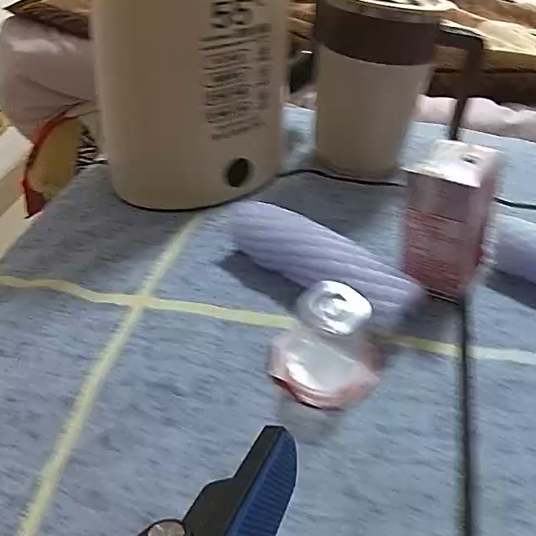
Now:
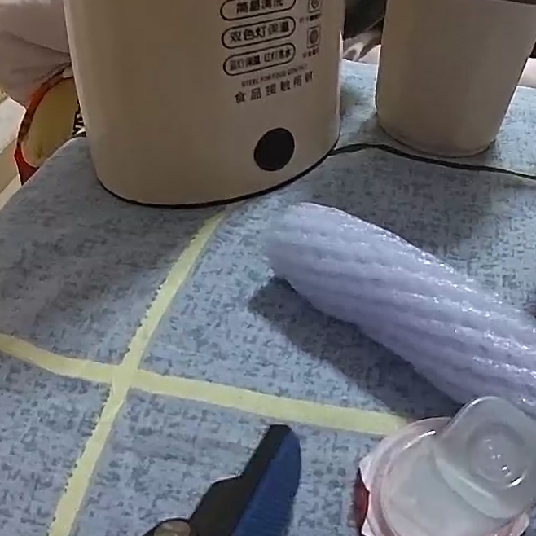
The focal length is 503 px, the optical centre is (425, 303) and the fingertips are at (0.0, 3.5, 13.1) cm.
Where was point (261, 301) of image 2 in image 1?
[226, 263]
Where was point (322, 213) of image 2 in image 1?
[266, 208]
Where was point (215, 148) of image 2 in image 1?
[198, 171]
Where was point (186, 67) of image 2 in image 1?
[178, 117]
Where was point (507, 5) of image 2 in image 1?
[397, 68]
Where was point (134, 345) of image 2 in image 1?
[146, 285]
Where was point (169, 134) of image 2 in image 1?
[168, 161]
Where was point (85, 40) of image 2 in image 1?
[112, 99]
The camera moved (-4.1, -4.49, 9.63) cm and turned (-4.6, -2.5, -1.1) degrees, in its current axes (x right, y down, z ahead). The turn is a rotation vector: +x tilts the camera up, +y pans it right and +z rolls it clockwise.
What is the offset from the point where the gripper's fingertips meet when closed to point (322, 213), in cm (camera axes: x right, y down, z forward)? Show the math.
Match in image 1: (266, 208)
Lens distortion: too large to triangulate
Estimated depth ≈ 15.9 cm
Right of the camera ≈ -3.4 cm
Down from the camera ≈ -2.9 cm
From the fingertips = (right, down, depth) - fingertips = (-3.4, -2.9, 15.9) - (0.0, 3.5, 13.1) = (-3.4, -6.4, 2.8) cm
Is that point where the fingertips would close? no
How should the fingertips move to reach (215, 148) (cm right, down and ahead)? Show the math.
Match in image 1: (198, 171)
Lens distortion: too large to triangulate
Estimated depth ≈ 18.9 cm
Right of the camera ≈ -8.7 cm
Down from the camera ≈ -6.5 cm
From the fingertips = (right, down, depth) - fingertips = (-8.7, -6.5, 18.9) - (0.0, 3.5, 13.1) = (-8.7, -10.0, 5.8) cm
Is that point where the fingertips would close? no
